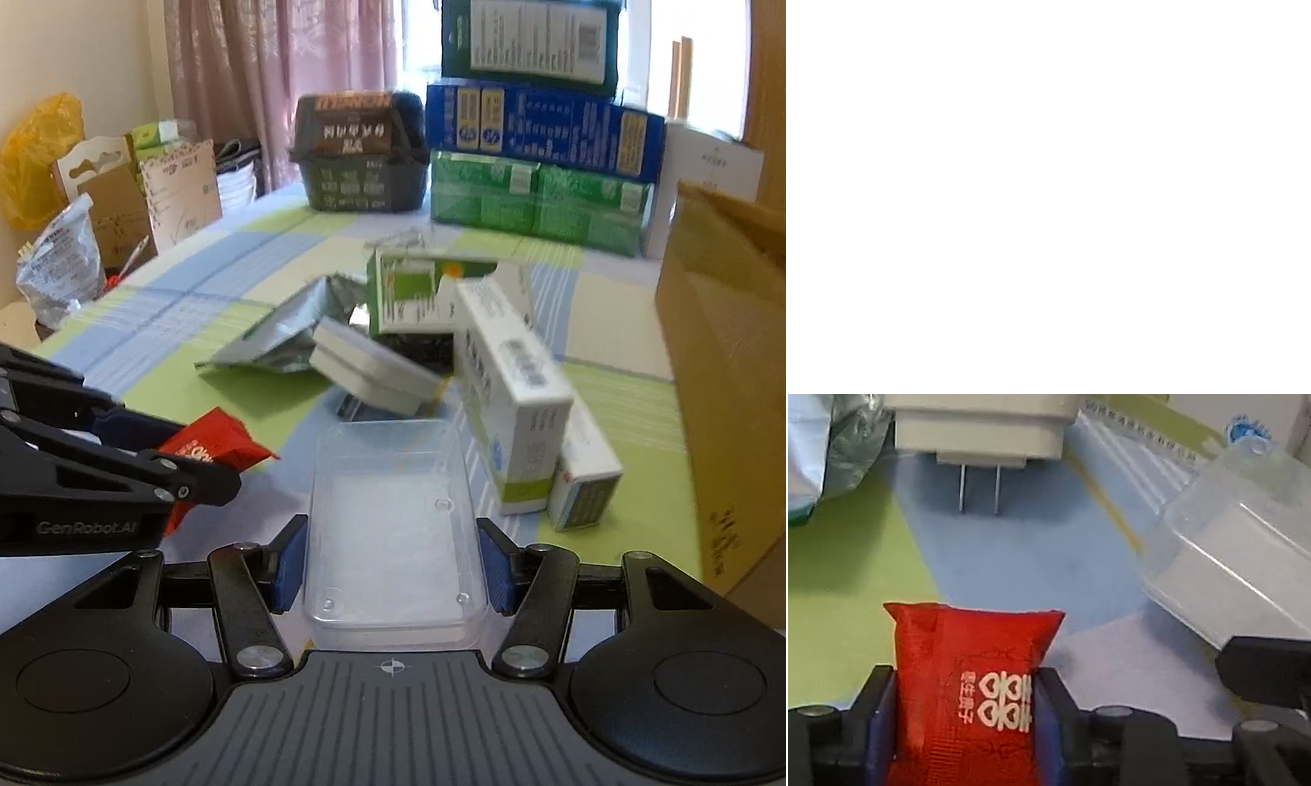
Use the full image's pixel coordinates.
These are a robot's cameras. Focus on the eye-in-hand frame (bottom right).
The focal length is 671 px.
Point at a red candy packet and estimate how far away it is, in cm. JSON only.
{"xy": [974, 708], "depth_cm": 14.4}
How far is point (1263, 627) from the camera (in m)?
0.15
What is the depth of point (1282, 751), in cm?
8.5
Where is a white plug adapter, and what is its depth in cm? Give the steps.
Position in the image: (982, 416)
Edges: (894, 431), (1063, 441)
Size in pixels = √((1063 − 894)² + (441 − 431)²) = 169 px
Physical size ≈ 5.4 cm
Distance = focal length × physical size ÷ size in pixels = 671 × 5.4 ÷ 169 = 21.4 cm
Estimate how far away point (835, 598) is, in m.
0.22
